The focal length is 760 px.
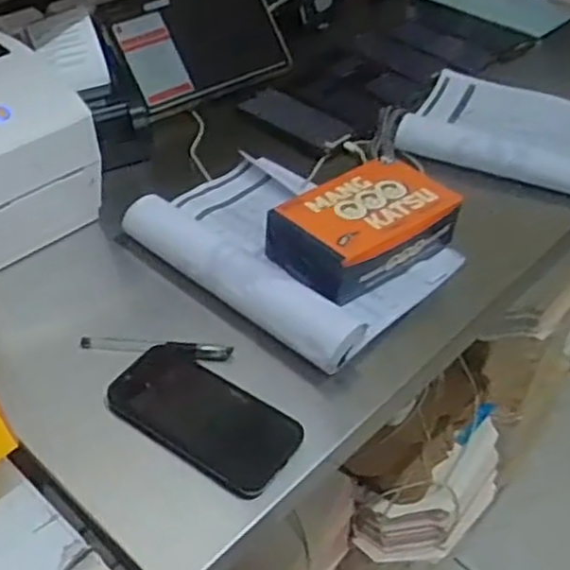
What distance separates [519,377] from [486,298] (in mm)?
176

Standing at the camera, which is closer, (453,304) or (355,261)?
(355,261)

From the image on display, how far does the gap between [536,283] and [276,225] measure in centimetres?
49.7

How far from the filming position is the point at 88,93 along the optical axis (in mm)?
934

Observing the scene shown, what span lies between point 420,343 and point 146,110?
47.2 cm

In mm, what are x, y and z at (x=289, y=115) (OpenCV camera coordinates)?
(5, -233, 1058)

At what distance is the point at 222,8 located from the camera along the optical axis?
44.74 inches

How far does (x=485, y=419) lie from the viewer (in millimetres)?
1172

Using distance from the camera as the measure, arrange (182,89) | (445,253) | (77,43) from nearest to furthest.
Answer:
1. (445,253)
2. (77,43)
3. (182,89)

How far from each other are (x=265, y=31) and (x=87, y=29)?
0.282 meters

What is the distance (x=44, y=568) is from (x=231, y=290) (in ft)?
1.020

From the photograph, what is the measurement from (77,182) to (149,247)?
106 mm

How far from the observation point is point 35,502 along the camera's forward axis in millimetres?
623

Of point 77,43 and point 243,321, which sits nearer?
point 243,321

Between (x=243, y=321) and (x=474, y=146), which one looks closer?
(x=243, y=321)

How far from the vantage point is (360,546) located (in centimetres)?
107.4

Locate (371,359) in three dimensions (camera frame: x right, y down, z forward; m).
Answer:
(0.087, 0.076, 0.772)

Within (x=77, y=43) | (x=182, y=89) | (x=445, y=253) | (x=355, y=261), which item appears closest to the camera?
(x=355, y=261)

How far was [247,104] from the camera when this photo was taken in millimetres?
1075

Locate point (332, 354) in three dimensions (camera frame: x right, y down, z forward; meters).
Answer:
(0.042, 0.064, 0.698)

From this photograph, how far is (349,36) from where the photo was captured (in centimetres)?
144.6

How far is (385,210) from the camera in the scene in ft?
2.592

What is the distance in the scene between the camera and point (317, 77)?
124.2cm
